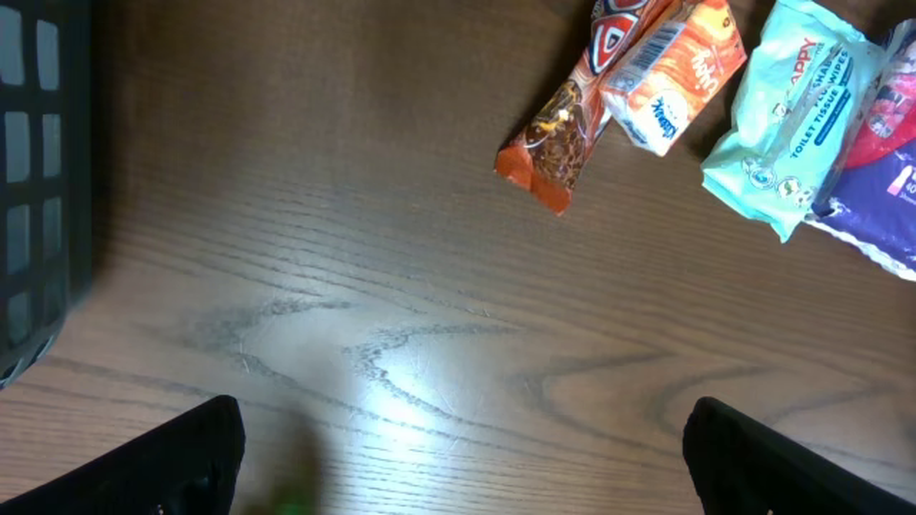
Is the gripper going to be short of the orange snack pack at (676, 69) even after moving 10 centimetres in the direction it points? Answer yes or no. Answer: Yes.
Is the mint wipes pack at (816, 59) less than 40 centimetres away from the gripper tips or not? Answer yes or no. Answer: Yes.
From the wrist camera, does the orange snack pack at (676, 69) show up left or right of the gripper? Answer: Right.
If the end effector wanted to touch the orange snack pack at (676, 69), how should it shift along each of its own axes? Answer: Right 11.0 centimetres, up 5.5 centimetres, forward 18.5 centimetres.
